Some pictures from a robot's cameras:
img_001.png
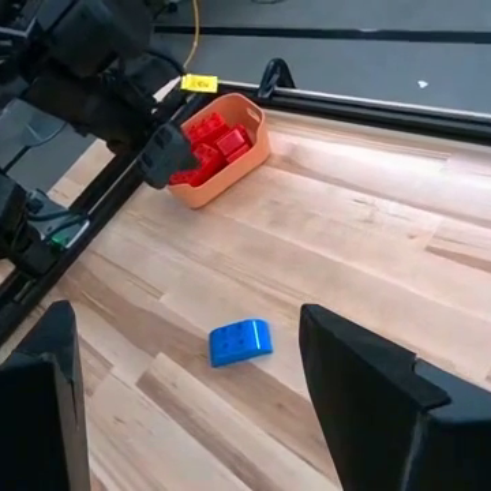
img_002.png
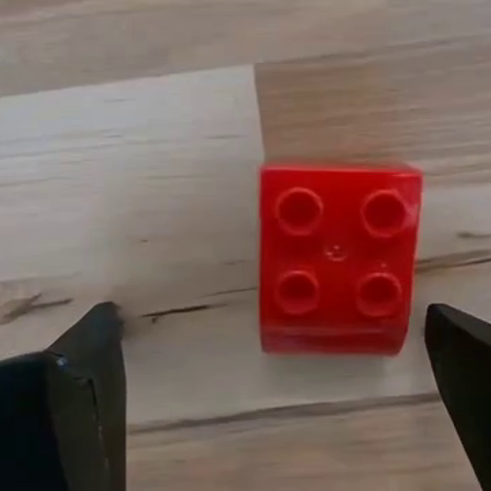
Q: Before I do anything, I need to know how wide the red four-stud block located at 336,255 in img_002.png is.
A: approx. 0.032 m
